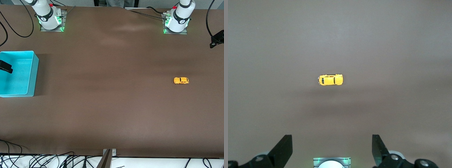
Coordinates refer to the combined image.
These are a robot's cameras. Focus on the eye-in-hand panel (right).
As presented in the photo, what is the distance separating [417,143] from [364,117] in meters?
0.319

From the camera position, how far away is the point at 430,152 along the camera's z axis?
28.03 inches

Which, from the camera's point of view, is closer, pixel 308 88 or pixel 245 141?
pixel 308 88

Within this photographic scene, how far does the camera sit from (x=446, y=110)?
0.663m

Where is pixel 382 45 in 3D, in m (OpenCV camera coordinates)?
(0.182, -0.176, 0.588)

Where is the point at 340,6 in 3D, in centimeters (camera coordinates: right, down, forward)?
(-0.4, -32.3, 55.0)

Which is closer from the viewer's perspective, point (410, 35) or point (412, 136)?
point (410, 35)

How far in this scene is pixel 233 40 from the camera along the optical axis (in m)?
0.565

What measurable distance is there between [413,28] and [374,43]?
0.593 ft

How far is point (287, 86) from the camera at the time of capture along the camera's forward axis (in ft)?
2.016

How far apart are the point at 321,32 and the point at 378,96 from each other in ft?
1.260

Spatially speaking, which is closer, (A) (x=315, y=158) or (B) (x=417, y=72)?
(B) (x=417, y=72)

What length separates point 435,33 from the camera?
0.584 meters

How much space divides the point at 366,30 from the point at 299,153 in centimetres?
67.5

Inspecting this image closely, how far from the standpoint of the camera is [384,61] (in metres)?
0.603

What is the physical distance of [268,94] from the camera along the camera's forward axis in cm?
62.0

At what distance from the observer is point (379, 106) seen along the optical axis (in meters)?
0.649
